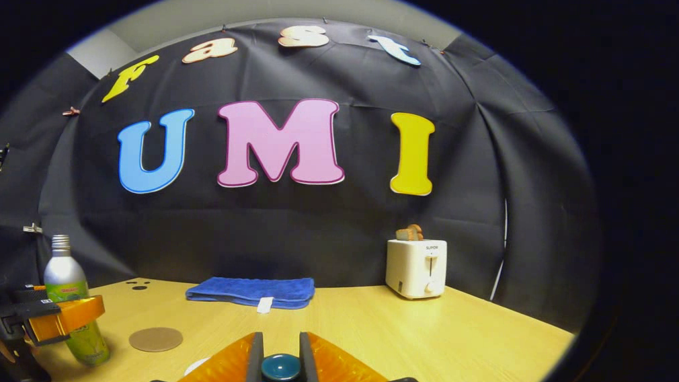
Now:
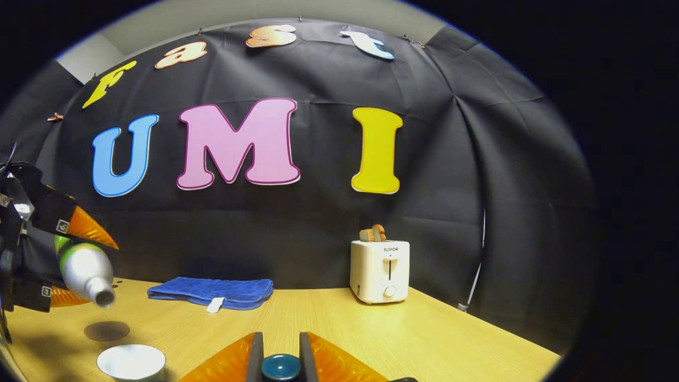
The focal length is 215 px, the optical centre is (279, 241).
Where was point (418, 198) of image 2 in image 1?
[447, 199]
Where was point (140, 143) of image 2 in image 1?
[174, 138]
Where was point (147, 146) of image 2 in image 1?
[183, 142]
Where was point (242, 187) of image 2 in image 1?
[286, 186]
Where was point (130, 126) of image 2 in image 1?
[162, 120]
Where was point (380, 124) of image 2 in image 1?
[416, 129]
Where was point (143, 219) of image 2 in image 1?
[178, 217]
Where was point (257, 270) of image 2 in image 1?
[297, 268]
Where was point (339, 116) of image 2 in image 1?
[378, 119]
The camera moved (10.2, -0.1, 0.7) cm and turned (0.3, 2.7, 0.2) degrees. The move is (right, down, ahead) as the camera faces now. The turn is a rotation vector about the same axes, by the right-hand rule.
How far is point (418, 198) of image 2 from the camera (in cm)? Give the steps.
Match in image 1: (447, 199)
Lens distortion: too large to triangulate
Depth ≈ 56.9 cm
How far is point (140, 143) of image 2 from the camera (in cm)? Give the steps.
Match in image 1: (174, 138)
Lens distortion: too large to triangulate
Depth ≈ 56.1 cm
